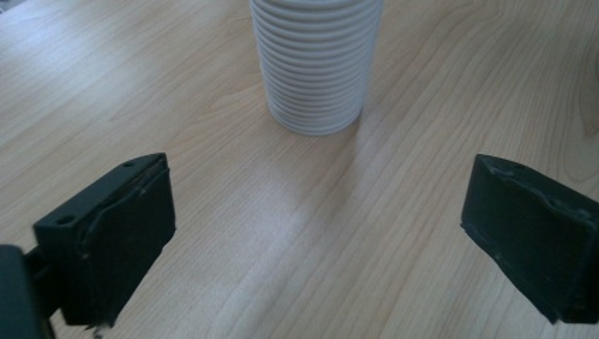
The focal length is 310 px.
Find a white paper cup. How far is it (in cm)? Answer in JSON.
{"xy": [315, 34], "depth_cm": 14.8}
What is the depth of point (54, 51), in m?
0.276
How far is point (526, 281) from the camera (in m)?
0.063
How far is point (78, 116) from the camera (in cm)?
23.6
